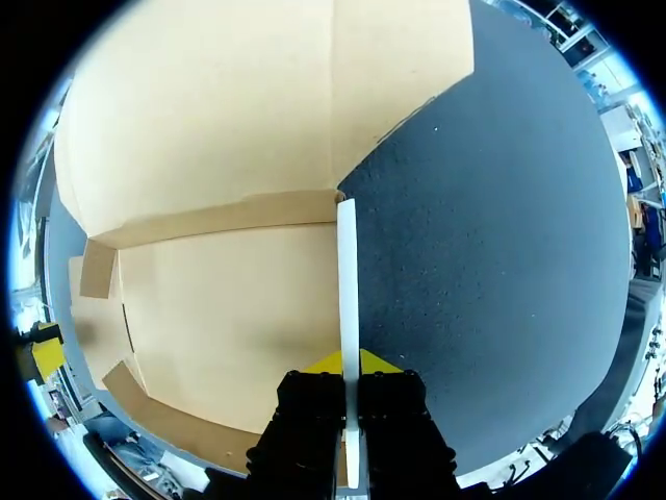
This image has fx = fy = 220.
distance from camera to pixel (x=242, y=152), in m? I'd estimate 0.102 meters.
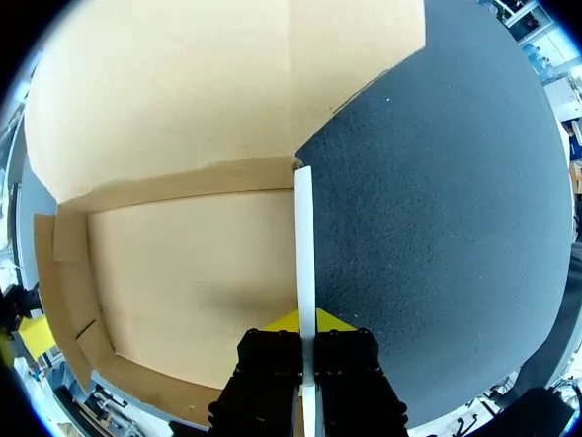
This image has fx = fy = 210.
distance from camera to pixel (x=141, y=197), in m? I'd estimate 0.111 meters.
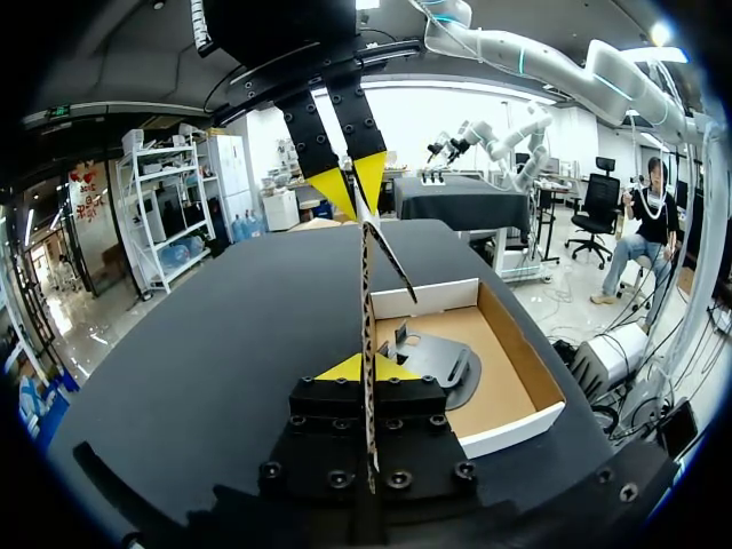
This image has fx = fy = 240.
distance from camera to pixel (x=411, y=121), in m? I'd estimate 4.156 meters.
